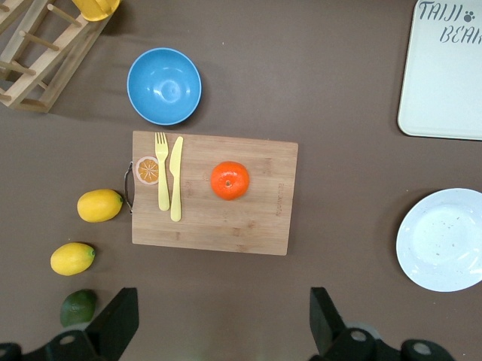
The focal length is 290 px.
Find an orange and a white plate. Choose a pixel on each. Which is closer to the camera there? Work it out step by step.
Orange: at (230, 176), depth ≈ 53.6 cm
White plate: at (439, 238), depth ≈ 61.7 cm
Comparison: 53.6 < 61.7
Answer: orange
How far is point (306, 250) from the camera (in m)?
0.626
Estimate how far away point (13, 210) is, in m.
0.615
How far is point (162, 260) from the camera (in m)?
0.631
